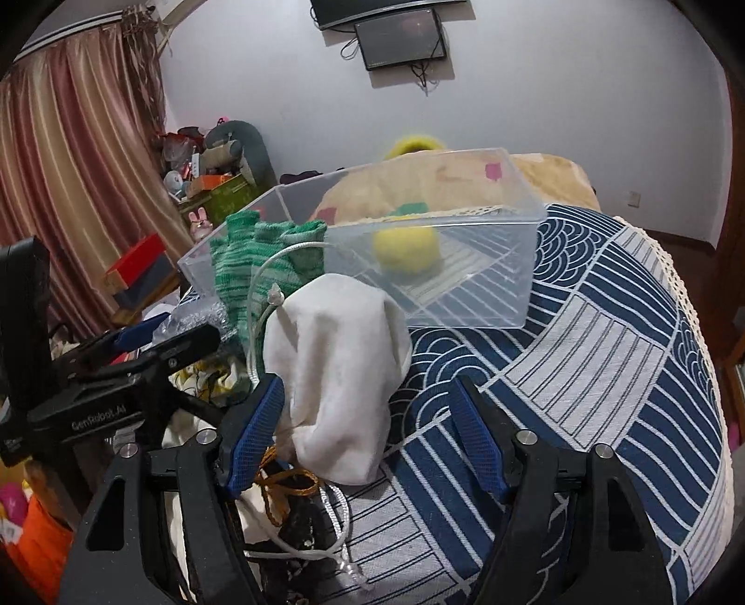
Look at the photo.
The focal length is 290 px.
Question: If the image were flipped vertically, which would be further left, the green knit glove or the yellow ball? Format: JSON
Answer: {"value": "the green knit glove"}

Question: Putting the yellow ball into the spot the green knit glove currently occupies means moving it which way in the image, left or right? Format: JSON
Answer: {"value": "left"}

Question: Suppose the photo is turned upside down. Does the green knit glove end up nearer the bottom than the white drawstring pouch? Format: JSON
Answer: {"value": "yes"}

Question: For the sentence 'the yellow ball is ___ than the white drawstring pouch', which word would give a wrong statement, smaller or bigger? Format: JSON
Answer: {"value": "bigger"}

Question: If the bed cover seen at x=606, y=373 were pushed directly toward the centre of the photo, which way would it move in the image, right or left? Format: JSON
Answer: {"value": "left"}

